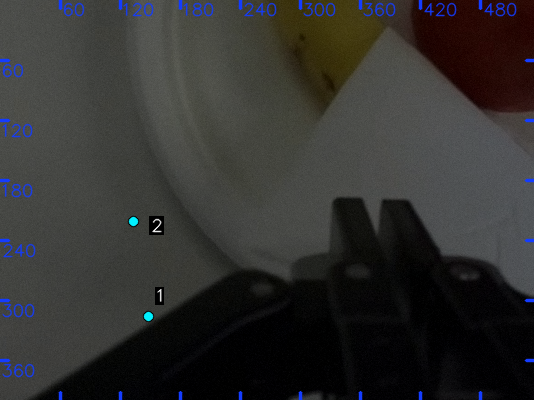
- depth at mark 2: 26.5 cm
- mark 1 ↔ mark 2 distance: 3.8 cm
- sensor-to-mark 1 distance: 26.9 cm
